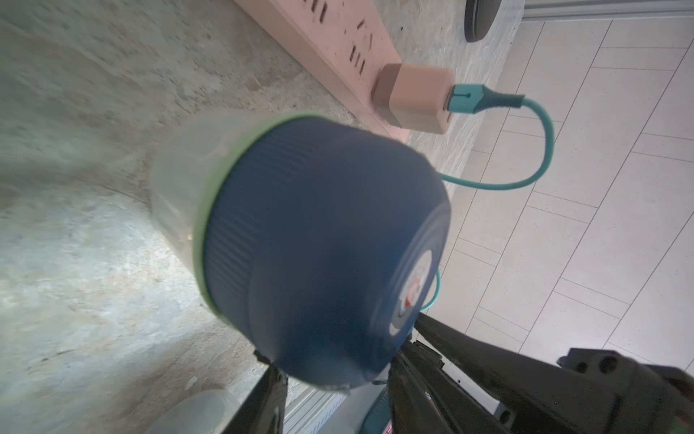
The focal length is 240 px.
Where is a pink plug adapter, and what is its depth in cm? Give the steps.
Location: (413, 89)
Edge pixels: (373, 93), (447, 101)
Apparent span = √((447 - 373)² + (101 - 93)²) = 74 px
Actual span ≈ 4.8 cm
Depth = focal length · actual span / apparent span = 240 · 4.8 / 74 = 15.6 cm
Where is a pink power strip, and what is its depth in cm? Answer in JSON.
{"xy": [333, 35], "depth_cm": 12.3}
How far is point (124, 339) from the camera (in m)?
0.122
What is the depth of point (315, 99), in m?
0.164
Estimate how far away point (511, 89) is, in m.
0.629
